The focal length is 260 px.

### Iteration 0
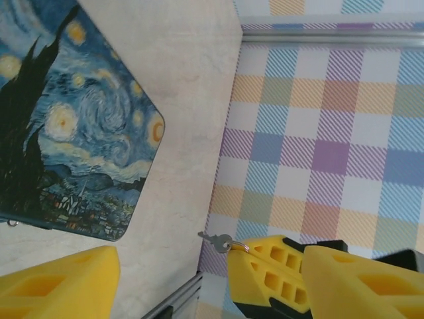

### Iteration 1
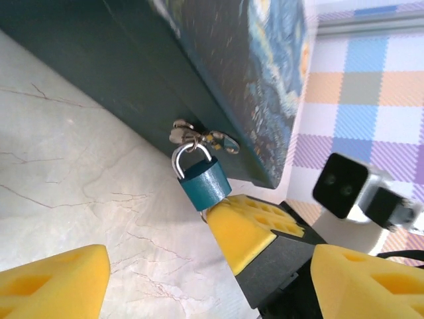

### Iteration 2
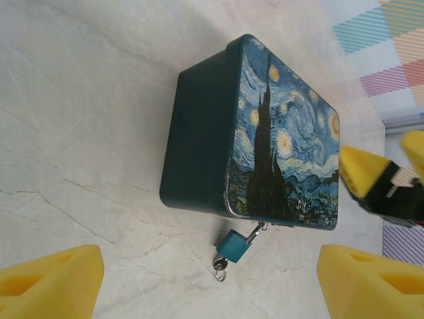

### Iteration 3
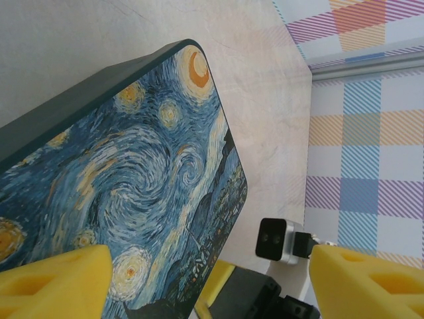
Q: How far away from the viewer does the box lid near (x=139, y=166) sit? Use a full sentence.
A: From the lens, the box lid near (x=139, y=166) is about 115 mm away.
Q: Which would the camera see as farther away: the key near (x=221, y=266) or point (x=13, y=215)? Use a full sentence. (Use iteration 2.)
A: Of the key near (x=221, y=266) and point (x=13, y=215), the one sitting further away is the key near (x=221, y=266).
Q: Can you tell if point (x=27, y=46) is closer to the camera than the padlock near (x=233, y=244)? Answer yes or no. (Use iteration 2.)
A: Yes.
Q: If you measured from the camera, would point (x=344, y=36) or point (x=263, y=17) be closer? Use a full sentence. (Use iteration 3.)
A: Depth-wise, of point (x=344, y=36) and point (x=263, y=17), the nearer is point (x=263, y=17).
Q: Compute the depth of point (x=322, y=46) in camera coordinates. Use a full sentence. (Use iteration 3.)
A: The estimated depth of point (x=322, y=46) from the camera is 625 mm.
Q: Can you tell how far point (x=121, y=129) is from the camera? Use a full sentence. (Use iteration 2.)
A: Along the camera's viewing axis, point (x=121, y=129) is 192 mm out.
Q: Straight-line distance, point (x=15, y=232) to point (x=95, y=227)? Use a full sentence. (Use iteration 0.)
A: The distance of point (x=15, y=232) from point (x=95, y=227) is about 79 mm.
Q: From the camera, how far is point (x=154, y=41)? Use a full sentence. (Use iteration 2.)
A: Point (x=154, y=41) is at a depth of 218 mm.
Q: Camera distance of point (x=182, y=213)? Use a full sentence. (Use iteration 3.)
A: The camera is separated from point (x=182, y=213) by 142 mm.
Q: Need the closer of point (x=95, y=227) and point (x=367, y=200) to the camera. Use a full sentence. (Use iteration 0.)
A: In the comparison between point (x=95, y=227) and point (x=367, y=200), the closer to the camera is point (x=95, y=227).
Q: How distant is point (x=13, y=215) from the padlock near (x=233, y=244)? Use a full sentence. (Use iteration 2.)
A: The distance of the padlock near (x=233, y=244) from point (x=13, y=215) is about 168 mm.
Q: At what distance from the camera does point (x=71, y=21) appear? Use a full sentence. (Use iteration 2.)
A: The photo places point (x=71, y=21) at a depth of 173 mm.
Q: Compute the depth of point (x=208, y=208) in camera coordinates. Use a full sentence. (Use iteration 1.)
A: The distance from the camera to point (x=208, y=208) comes out to 163 mm.
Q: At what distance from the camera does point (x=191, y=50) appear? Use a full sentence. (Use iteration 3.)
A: The depth at point (x=191, y=50) is 143 mm.
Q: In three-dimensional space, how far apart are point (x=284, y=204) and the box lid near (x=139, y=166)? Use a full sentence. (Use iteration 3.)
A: The straight-line distance between point (x=284, y=204) and the box lid near (x=139, y=166) is 473 mm.
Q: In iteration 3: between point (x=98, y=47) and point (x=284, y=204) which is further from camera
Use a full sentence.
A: Between point (x=284, y=204) and point (x=98, y=47), the one that lies farther from the camera is point (x=284, y=204).
